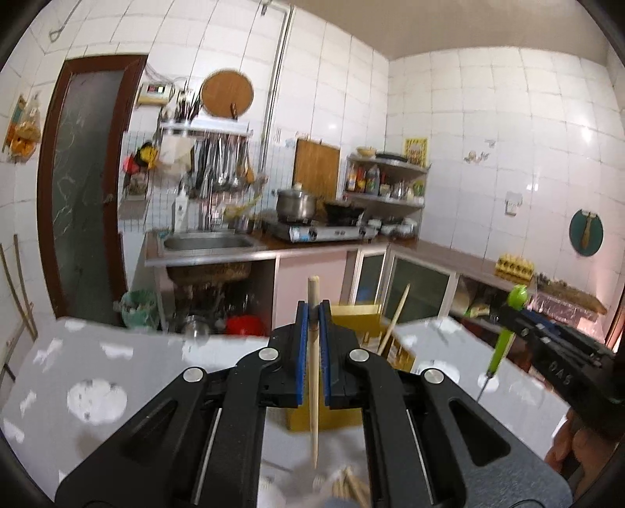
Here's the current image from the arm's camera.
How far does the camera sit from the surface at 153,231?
119 cm
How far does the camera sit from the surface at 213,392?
6 cm
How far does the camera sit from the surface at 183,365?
34 cm
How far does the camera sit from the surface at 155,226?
124 cm
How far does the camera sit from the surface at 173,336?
41 cm
